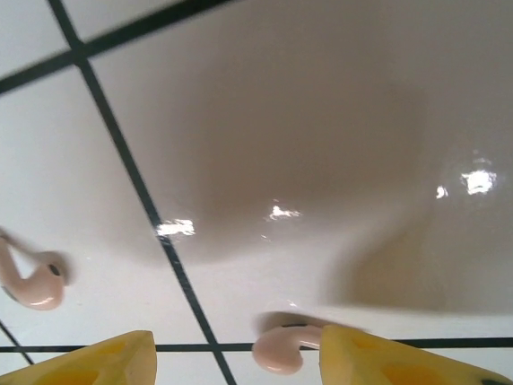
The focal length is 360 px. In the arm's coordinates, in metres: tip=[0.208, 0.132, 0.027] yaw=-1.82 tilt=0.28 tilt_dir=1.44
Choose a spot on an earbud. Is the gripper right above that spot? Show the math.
Earbud: at (277, 347)
Spot straight below the gripper: (252, 299)
Error right in the image ≈ 0.009 m
Error up in the image ≈ -0.012 m
Image right, in the arm's axes = (cos(yaw), sin(yaw)) = (cos(-1.82), sin(-1.82)) = (-0.247, -0.969)
Image up, in the arm's axes = (-sin(yaw), cos(yaw)) = (0.969, -0.247)
Move = error right × image right + error up × image up = 0.009 × (-0.247, -0.969) + (-0.012) × (0.969, -0.247) = (-0.014, -0.006) m
New position = tip + move = (0.208, 0.132) + (-0.014, -0.006) = (0.194, 0.126) m
Distance to move = √((-0.014)² + (-0.006)²) = 0.015 m
Lined up (within 0.02 m)? 0.015 < 0.02, so yes
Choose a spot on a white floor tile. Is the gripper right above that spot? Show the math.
White floor tile: at (46, 179)
Spot straight below the gripper: (252, 299)
Error right in the image ≈ -0.063 m
Error up in the image ≈ 0.036 m
Image right, in the arm's axes = (cos(yaw), sin(yaw)) = (cos(-1.82), sin(-1.82)) = (-0.247, -0.969)
Image up, in the arm's axes = (-sin(yaw), cos(yaw)) = (0.969, -0.247)
Move = error right × image right + error up × image up = -0.063 × (-0.247, -0.969) + 0.036 × (0.969, -0.247) = (0.050, 0.052) m
New position = tip + move = (0.208, 0.132) + (0.050, 0.052) = (0.258, 0.184) m
Distance to move = √(0.050² + 0.052²) = 0.072 m
Lined up (within 0.02 m)? 0.072 ≥ 0.02, so no
